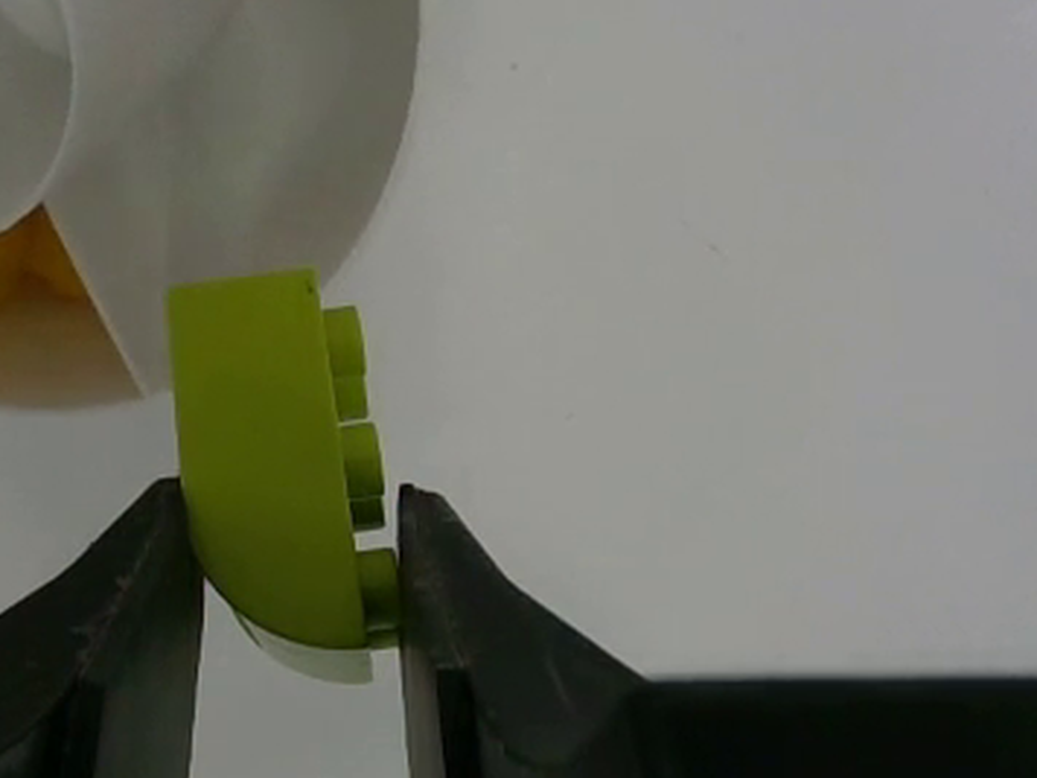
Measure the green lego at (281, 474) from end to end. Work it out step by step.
True span ≈ 4.8 cm
Edges: (255, 278), (309, 671)
Apparent span = sqrt((309 - 255)^2 + (671 - 278)^2) = 397 px
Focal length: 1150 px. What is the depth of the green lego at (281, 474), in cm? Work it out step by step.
Depth = focal length * true span / apparent span = 1150 * 4.8 / 397 = 13.9 cm
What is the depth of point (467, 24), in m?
0.254
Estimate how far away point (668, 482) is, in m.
0.304
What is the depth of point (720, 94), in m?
0.252
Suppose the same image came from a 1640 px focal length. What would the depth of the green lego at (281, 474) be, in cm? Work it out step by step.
Depth = focal length * true span / apparent span = 1640 * 4.8 / 397 = 19.8 cm
